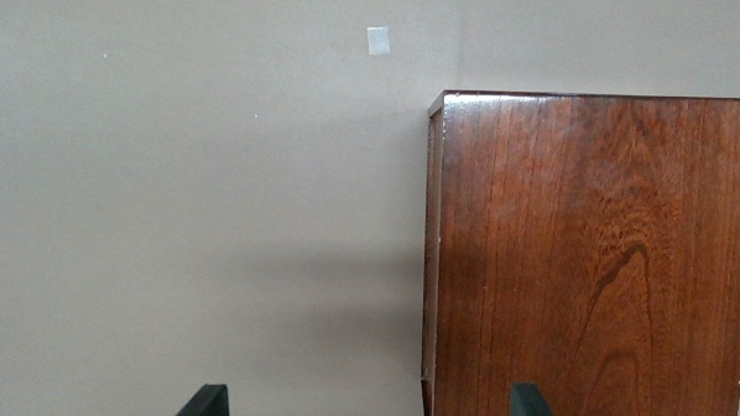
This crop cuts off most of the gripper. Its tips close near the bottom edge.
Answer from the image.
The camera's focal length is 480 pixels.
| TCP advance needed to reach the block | 214 millimeters. |
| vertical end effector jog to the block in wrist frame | Up 44 millimeters. |
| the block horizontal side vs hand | Right. |
